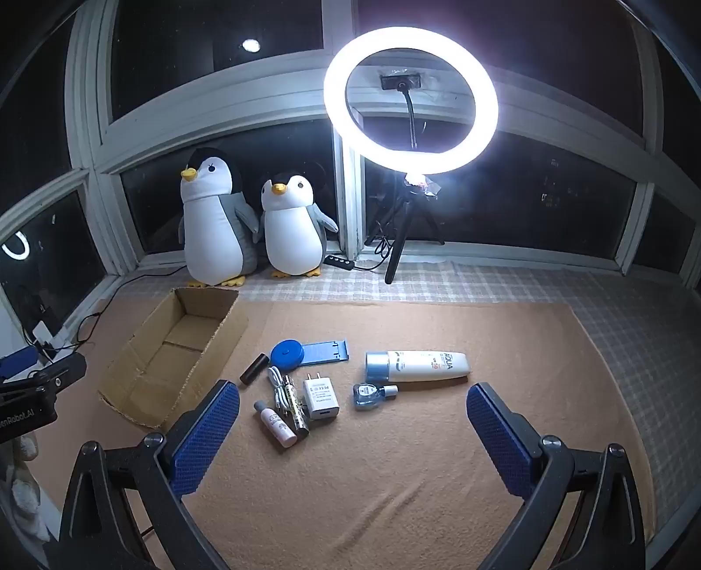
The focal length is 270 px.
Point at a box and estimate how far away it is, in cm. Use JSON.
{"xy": [178, 353], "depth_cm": 39.2}
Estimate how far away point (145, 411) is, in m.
0.296
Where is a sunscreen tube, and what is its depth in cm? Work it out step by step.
Location: (393, 367)
Edge pixels: (418, 350), (418, 380)
Apparent size = 380 − 350 = 30 px
Real size ≈ 4.0 cm
Distance = focal length × real size / apparent size = 270 × 4.0 / 30 = 36.0 cm
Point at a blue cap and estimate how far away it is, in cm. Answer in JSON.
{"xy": [288, 353], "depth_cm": 37.8}
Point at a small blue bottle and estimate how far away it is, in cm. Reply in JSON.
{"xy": [368, 397], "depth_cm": 32.0}
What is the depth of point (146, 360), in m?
0.366
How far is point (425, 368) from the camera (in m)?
0.337
